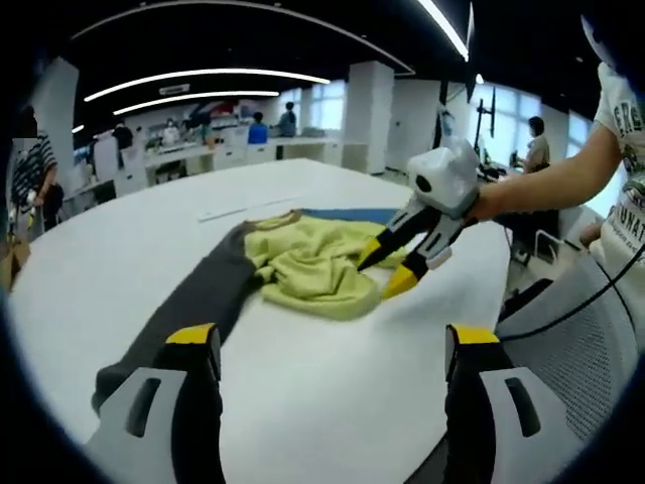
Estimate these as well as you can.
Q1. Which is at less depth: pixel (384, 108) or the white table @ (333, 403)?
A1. The white table @ (333, 403)

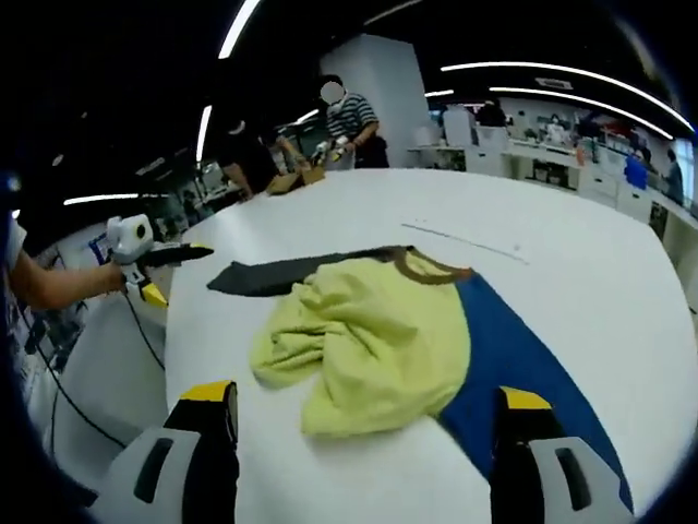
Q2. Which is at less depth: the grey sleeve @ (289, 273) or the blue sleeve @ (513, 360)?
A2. The blue sleeve

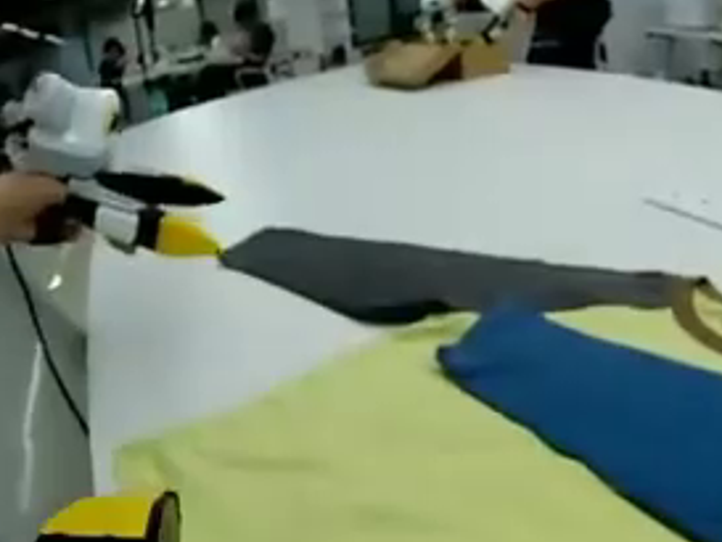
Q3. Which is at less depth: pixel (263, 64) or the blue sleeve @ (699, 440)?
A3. The blue sleeve @ (699, 440)

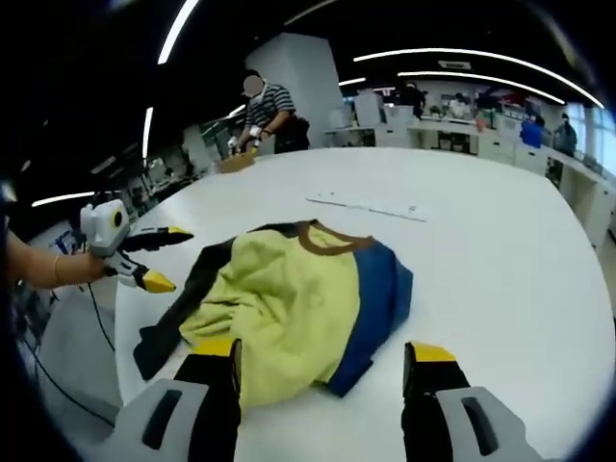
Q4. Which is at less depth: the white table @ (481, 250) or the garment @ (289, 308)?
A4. The garment

